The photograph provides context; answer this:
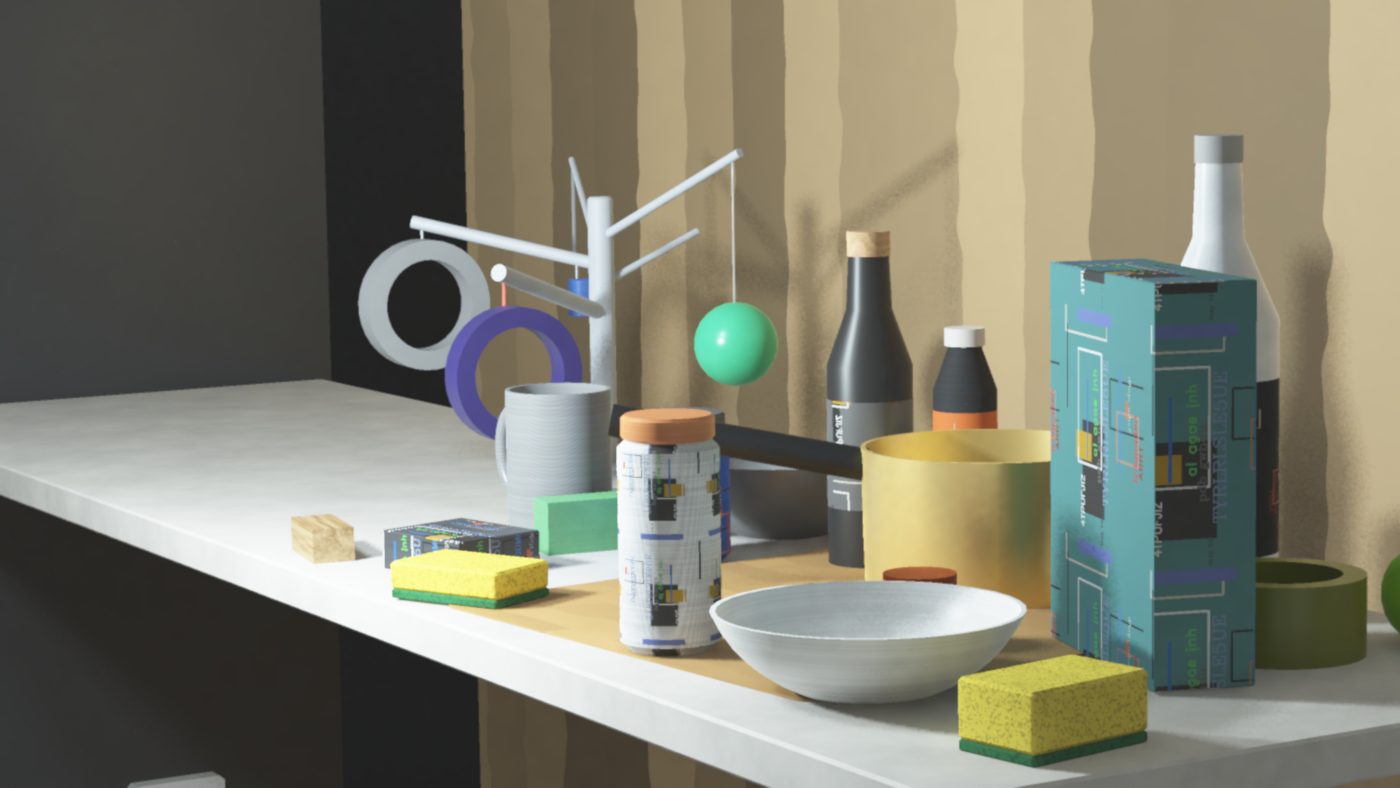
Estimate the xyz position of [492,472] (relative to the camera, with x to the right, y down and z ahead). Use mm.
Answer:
(-177, 67, 2667)

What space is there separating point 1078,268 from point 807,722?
332 millimetres

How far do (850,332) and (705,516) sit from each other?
0.33 metres

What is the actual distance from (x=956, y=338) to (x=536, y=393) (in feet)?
1.04

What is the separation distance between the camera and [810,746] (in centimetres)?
164.0

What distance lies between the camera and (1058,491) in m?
1.89

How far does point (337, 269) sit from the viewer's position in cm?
506.1

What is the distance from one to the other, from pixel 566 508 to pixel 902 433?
25.6cm

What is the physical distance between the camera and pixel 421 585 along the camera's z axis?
6.761 ft

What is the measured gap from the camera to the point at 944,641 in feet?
5.54

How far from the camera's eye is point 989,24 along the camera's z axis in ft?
8.59

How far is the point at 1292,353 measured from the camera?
91.35 inches

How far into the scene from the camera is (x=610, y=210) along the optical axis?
2585mm

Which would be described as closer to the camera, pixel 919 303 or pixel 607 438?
pixel 607 438

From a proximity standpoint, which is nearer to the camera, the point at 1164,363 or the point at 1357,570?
the point at 1164,363

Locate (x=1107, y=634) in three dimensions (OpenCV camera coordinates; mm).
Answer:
(236, 139, 1816)
